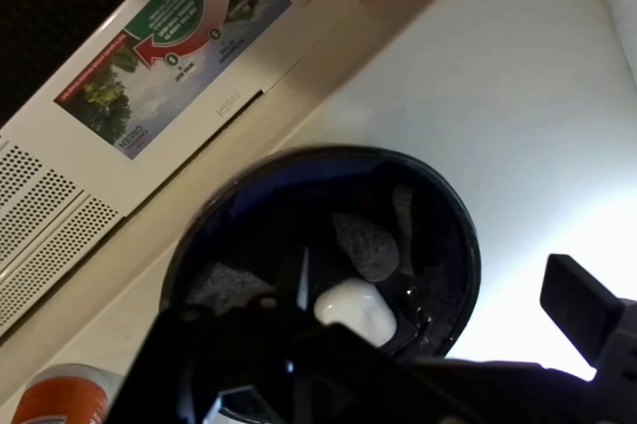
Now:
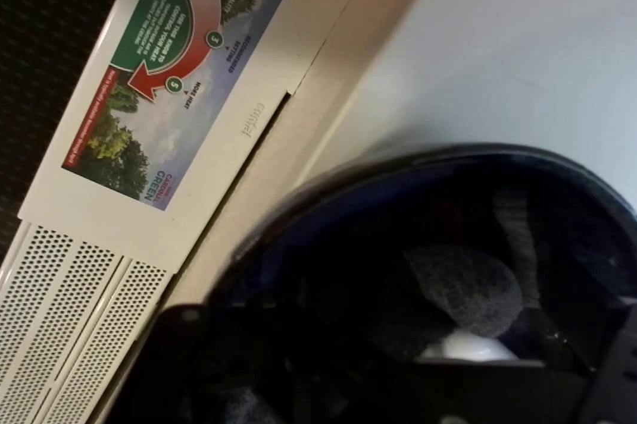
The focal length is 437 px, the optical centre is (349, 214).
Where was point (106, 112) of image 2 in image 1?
[108, 66]
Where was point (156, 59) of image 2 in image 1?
[163, 35]
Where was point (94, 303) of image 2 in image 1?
[43, 227]
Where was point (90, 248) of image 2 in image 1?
[56, 176]
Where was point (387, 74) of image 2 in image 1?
[345, 97]
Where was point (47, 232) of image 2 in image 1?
[21, 153]
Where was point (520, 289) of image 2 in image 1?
[398, 254]
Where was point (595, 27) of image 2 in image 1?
[476, 103]
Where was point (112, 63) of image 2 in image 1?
[125, 29]
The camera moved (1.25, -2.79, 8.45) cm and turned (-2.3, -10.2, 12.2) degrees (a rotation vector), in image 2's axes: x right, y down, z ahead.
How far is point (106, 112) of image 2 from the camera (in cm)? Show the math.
Same point in image 1: (108, 66)
Lens distortion: small
Without the rotation = (108, 66) rotated by (2.3, 10.2, -12.2) degrees = (174, 102)
Disparity in x = 174 - 106 = 68 px
Pixels from centre = 174 - 349 = -175 px
Depth = (focal length * move right - pixels from centre * move ahead) / disparity = (437 * 1.25 - (-175) * 8.45) / 68 = (546.25 - (-1478.75)) / 68 = 2025 / 68 = 29.8 cm
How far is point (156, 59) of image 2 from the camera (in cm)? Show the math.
Same point in image 1: (163, 35)
Lens distortion: small
Without the rotation = (163, 35) rotated by (2.3, 10.2, -12.2) degrees = (214, 60)
Disparity in x = 214 - 156 = 58 px
Pixels from centre = 214 - 349 = -135 px
Depth = (focal length * move right - pixels from centre * move ahead) / disparity = (437 * 1.25 - (-135) * 8.45) / 58 = (546.25 - (-1140.75)) / 58 = 1687 / 58 = 29.1 cm
